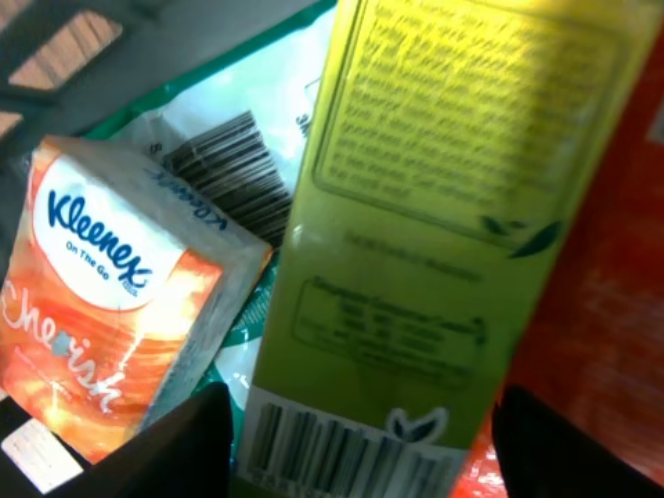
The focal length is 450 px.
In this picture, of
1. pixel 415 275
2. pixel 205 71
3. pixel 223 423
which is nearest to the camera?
pixel 415 275

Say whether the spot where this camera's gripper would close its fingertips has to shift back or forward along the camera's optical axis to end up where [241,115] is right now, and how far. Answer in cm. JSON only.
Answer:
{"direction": "forward", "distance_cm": 2.0}

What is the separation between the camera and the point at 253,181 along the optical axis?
117mm

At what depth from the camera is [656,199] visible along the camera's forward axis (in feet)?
0.254

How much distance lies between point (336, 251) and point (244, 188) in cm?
6.2

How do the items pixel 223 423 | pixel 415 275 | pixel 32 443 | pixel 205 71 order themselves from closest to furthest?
pixel 415 275
pixel 223 423
pixel 205 71
pixel 32 443

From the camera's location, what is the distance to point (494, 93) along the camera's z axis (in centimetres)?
5.5

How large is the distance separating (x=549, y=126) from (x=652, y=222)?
0.132ft

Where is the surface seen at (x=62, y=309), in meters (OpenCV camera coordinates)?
(-0.062, 0.014, 0.107)

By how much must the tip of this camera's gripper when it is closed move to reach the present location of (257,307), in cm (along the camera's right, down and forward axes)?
(-2.6, -1.7, 3.3)

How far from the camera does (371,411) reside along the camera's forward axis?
6.8cm

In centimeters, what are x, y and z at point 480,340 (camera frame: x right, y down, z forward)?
(2.1, 1.3, 6.2)

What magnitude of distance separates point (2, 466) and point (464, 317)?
0.146m

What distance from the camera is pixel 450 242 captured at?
0.196 feet

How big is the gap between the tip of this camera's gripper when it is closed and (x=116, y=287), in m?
0.058

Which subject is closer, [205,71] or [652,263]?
[652,263]

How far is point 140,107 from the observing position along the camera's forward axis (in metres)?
0.121

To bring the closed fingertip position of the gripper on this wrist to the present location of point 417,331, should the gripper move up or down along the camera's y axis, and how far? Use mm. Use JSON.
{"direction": "up", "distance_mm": 22}

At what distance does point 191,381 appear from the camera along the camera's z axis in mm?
125

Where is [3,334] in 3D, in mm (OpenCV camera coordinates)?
(-83, 21, 118)

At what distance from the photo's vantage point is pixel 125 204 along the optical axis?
99mm

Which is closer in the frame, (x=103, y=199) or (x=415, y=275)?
(x=415, y=275)

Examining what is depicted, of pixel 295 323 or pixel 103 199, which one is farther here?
pixel 103 199

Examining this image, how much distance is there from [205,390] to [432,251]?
5.4cm

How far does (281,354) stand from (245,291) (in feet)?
0.160

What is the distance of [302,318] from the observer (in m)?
0.066
